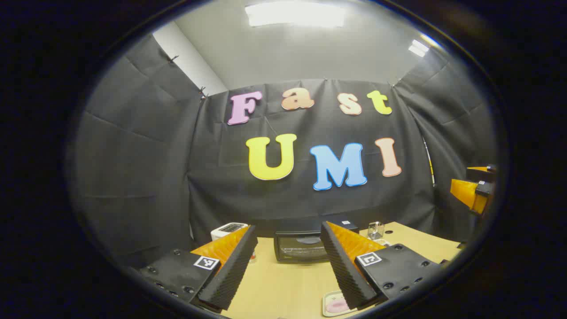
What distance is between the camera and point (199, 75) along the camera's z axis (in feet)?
5.41

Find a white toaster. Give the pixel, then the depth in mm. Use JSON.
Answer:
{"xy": [228, 229], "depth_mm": 635}

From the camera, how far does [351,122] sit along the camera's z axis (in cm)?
95.2

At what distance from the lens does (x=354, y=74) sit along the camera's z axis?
205.8 centimetres

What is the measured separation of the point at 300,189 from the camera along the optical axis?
0.88m

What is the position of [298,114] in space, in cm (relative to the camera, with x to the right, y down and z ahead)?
(11.3, -41.5, 102.6)

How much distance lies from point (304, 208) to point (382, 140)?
81.0cm

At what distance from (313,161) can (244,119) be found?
2.189 ft

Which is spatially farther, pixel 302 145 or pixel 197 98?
pixel 197 98

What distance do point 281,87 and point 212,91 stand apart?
179.9 cm

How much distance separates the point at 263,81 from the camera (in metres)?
2.60

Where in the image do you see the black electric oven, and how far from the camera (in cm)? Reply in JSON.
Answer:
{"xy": [301, 247], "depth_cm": 50.0}

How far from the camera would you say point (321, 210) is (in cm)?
83.1

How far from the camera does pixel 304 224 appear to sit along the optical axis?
61.4cm

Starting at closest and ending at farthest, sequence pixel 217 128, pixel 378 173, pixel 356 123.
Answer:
pixel 378 173 → pixel 356 123 → pixel 217 128

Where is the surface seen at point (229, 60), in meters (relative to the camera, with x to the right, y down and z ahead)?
(-1.046, -2.237, 1.891)

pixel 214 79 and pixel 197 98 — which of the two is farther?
pixel 214 79

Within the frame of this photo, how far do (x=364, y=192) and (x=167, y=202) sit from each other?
130.8cm

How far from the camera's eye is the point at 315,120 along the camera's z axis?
3.262 feet
